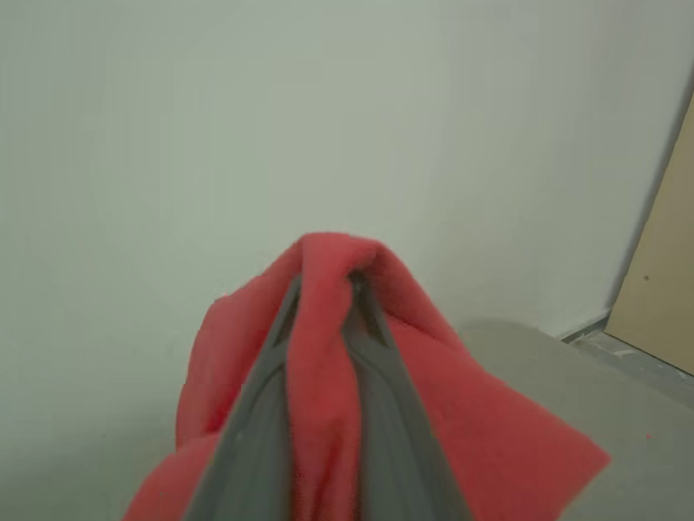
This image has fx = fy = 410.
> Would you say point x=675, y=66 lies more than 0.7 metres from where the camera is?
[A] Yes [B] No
A
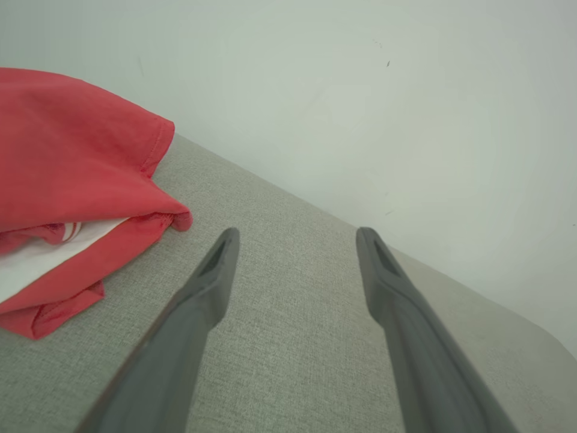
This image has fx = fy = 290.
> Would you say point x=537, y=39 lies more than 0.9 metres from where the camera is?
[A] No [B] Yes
A
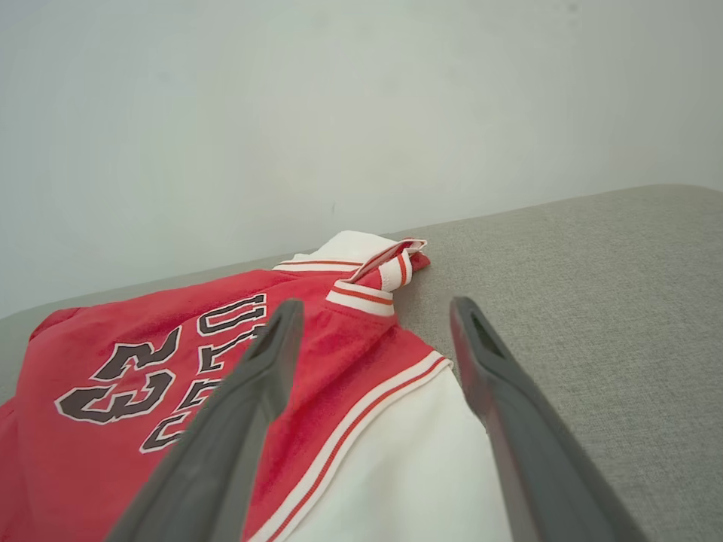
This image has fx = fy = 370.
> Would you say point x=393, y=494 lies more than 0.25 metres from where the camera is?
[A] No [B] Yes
A
